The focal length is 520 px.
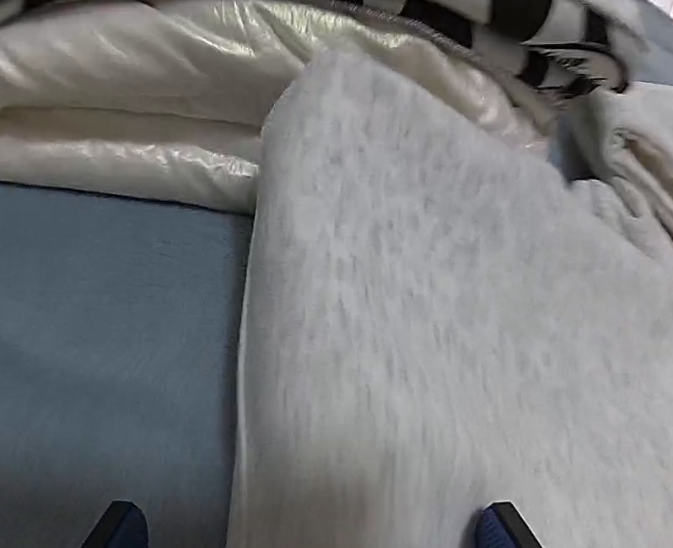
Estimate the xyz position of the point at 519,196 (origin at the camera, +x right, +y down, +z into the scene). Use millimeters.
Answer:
(63, -29, 172)

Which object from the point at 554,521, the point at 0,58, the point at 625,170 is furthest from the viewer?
the point at 625,170

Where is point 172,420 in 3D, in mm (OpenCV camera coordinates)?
(-47, 41, 138)

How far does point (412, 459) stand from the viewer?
4.68 inches

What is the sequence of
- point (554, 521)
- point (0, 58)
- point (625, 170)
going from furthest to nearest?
1. point (625, 170)
2. point (0, 58)
3. point (554, 521)

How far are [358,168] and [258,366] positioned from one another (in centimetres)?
6.3

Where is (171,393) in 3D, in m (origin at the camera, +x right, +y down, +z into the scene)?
(-0.048, 0.034, 0.142)

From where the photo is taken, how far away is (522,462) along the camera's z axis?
130mm

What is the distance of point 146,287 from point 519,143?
14.4 cm

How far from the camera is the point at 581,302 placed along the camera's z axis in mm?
163

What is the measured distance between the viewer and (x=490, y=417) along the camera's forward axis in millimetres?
134

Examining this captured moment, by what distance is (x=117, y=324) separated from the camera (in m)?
0.153

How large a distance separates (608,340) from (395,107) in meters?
0.105

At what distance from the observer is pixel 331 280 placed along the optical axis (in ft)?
0.435

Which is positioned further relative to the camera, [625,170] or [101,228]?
[625,170]

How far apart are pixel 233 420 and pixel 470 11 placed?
0.494ft

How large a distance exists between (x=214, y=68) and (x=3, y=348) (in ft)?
0.371

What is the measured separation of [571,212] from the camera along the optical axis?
6.93 inches

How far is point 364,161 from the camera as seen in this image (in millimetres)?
150

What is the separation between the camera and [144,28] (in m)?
0.154

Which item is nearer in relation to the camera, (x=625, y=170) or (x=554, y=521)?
(x=554, y=521)

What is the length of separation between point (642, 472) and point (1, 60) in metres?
0.266
